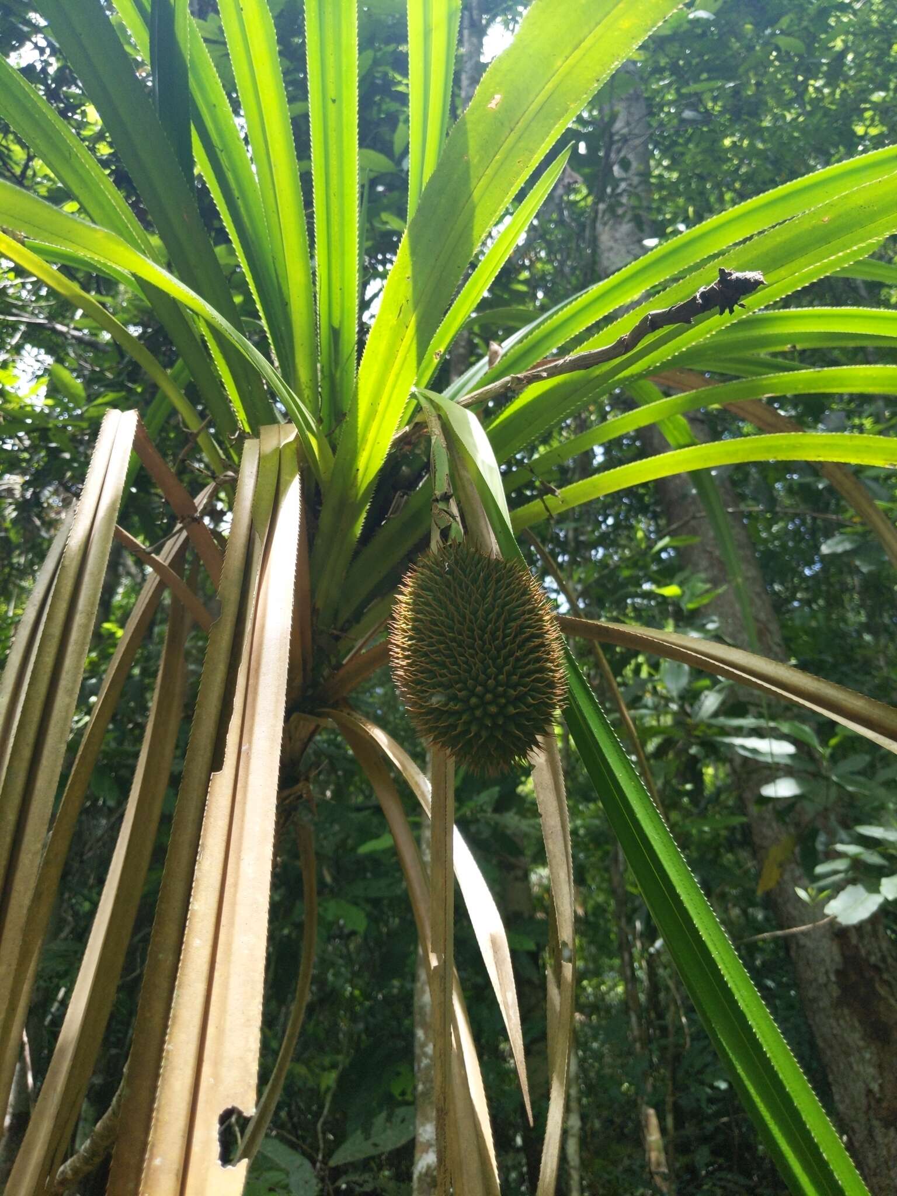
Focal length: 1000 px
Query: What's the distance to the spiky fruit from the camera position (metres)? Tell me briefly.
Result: About 0.627m from the camera.
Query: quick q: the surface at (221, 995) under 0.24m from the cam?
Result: no
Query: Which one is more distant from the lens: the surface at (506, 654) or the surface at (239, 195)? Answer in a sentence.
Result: I think the surface at (239, 195).
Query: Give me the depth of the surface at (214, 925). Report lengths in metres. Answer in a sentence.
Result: The surface at (214, 925) sits about 0.402m away.
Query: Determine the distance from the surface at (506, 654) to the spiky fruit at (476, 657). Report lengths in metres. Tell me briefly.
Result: About 0.019m apart.
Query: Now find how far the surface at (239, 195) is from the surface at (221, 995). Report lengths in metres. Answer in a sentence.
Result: I'd say 0.637m.
